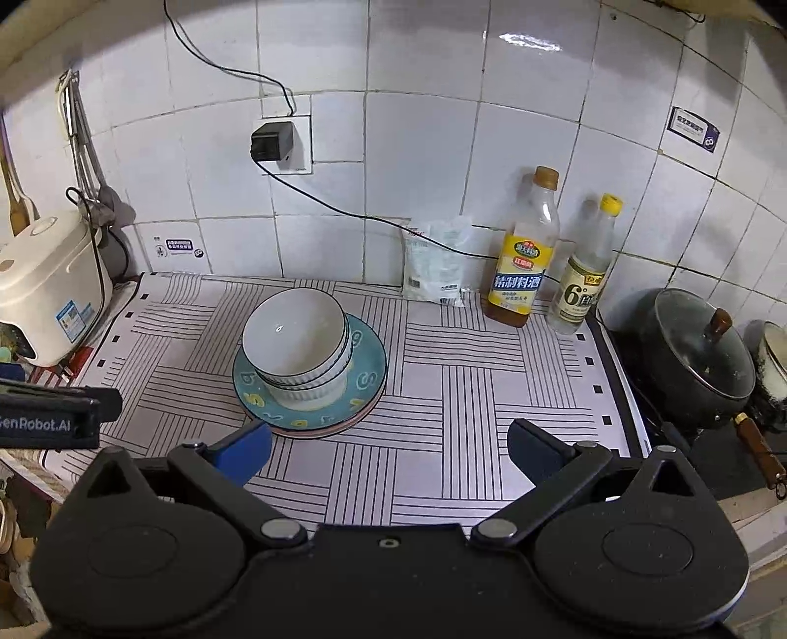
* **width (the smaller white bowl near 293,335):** 11.5cm
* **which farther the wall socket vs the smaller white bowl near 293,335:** the wall socket
